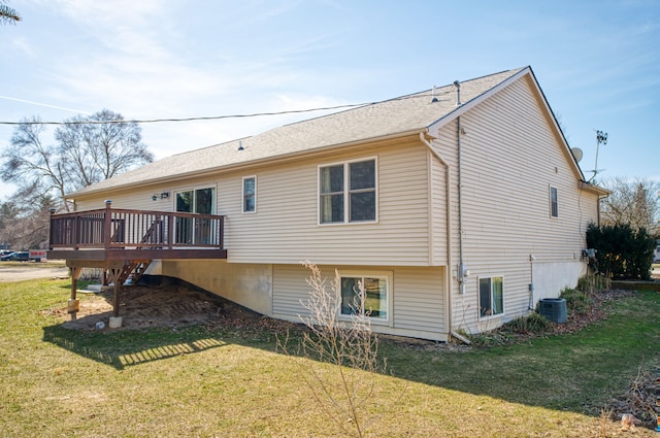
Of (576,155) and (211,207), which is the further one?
(576,155)

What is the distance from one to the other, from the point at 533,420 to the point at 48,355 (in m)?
7.86

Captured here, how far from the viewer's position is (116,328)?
386 inches

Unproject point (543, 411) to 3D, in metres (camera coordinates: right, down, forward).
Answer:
(2.47, 2.23, 4.99)

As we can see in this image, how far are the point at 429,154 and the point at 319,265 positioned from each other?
392cm

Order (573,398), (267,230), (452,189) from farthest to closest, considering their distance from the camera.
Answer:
(267,230) → (452,189) → (573,398)

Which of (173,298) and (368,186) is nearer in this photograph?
(368,186)

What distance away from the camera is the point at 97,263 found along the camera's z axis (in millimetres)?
10453

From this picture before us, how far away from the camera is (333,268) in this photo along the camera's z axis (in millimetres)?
10367

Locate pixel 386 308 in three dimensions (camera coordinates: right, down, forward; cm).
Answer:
(124, 198, 952)

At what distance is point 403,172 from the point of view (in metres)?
8.70

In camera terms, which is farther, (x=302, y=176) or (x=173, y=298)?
(x=173, y=298)

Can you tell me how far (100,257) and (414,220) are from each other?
22.5ft

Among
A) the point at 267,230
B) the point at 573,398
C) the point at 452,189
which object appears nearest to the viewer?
the point at 573,398

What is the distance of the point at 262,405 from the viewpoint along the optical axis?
17.3 ft

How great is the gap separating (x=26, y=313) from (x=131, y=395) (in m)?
7.52

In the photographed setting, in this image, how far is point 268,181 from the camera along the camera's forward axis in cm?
1105

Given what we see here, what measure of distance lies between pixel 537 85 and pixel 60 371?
1311 centimetres

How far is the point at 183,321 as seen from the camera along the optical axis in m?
10.8

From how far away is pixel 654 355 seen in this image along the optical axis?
7.61 metres

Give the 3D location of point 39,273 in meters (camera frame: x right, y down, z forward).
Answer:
(-16.82, 3.17, 25.02)

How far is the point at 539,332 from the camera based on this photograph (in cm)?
981

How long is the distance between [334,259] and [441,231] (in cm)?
242
